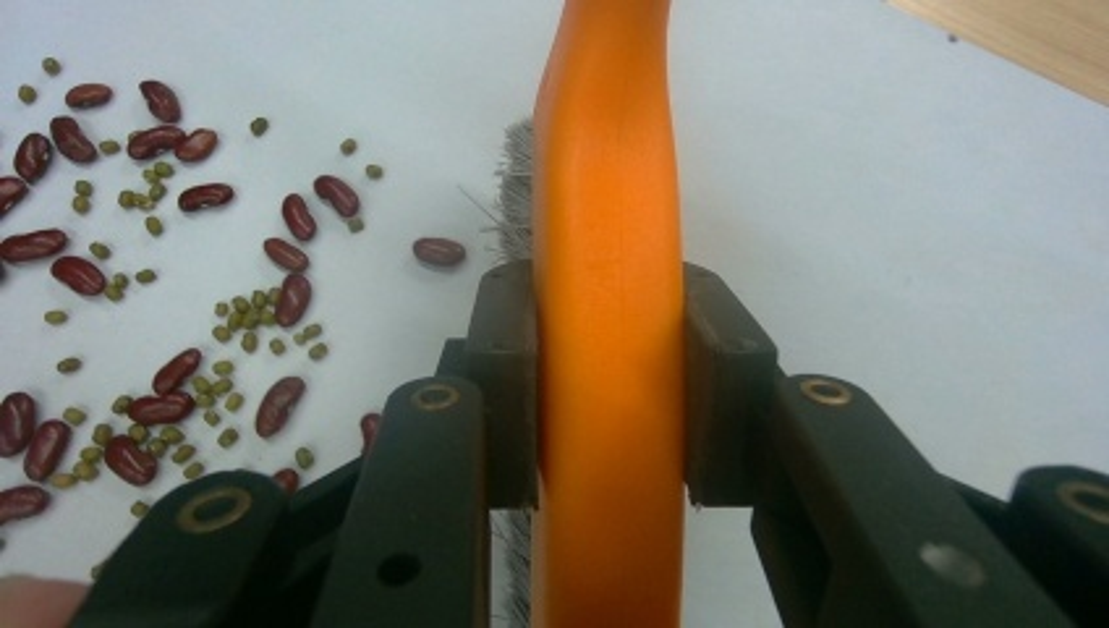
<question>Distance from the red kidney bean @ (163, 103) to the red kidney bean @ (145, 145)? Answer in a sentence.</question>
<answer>The direct distance between the red kidney bean @ (145, 145) and the red kidney bean @ (163, 103) works out to 1.6 cm.</answer>
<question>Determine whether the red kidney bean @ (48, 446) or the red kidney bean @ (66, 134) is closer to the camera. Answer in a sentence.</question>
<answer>Of the red kidney bean @ (48, 446) and the red kidney bean @ (66, 134), the one in front from the camera's view is the red kidney bean @ (48, 446).</answer>
